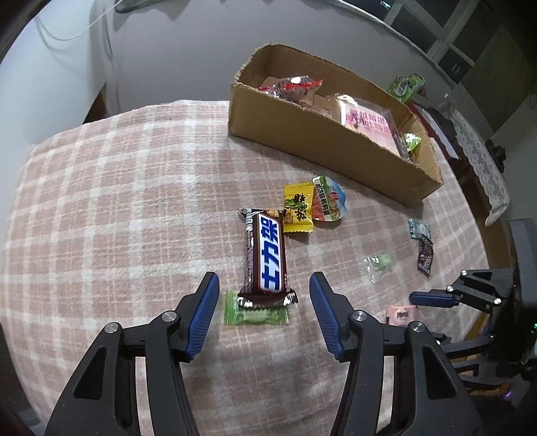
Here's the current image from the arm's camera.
The real width of the yellow packet is roughly 23 mm.
The cardboard box lies at roughly 171 mm from the camera.
